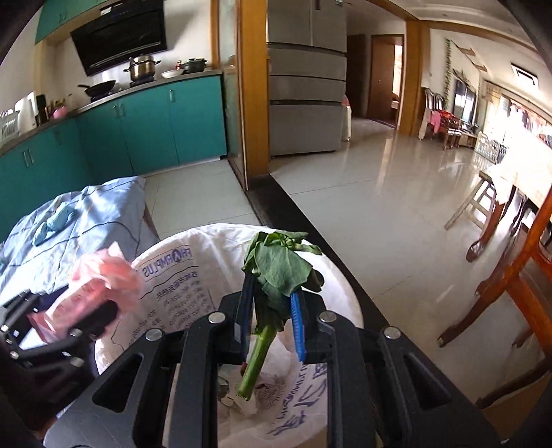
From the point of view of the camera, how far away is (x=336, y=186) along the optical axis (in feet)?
4.623

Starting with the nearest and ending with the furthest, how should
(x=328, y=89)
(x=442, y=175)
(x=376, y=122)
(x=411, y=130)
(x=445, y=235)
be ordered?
(x=445, y=235), (x=328, y=89), (x=442, y=175), (x=411, y=130), (x=376, y=122)

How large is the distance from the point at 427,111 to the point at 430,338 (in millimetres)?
3718

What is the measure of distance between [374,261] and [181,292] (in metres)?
0.852

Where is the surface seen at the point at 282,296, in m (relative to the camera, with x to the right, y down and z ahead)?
(0.005, 0.037, 0.104)

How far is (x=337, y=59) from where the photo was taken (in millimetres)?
1342

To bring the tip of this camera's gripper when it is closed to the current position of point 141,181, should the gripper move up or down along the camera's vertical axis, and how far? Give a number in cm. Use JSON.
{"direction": "up", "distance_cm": 14.0}

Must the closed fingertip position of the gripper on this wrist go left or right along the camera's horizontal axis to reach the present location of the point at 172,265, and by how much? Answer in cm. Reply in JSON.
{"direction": "left", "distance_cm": 14.5}

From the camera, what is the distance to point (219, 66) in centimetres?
144.1

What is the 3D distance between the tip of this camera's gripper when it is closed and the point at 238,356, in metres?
0.068

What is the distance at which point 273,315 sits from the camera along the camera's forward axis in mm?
109

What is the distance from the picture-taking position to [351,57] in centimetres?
315.4

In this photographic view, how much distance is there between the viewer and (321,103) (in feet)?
5.195

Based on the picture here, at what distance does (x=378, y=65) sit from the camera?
10.289ft

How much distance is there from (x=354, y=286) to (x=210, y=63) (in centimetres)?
213.8

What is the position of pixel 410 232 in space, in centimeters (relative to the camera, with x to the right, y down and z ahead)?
(79.1, 5.2, 104.0)

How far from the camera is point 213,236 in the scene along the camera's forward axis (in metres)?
0.288

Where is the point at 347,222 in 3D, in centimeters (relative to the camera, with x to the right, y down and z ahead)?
(40.6, -0.9, 110.9)

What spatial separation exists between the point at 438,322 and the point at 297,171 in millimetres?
1353

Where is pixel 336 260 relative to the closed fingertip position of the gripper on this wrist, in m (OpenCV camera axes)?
(0.276, 0.122, 0.763)

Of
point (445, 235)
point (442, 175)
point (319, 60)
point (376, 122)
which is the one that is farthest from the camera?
point (376, 122)

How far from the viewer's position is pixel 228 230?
0.953ft

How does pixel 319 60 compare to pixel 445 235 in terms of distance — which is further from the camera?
pixel 319 60

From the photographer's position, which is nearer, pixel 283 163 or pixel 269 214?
pixel 269 214

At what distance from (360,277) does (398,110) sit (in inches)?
152.67

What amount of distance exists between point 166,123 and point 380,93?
4.372m
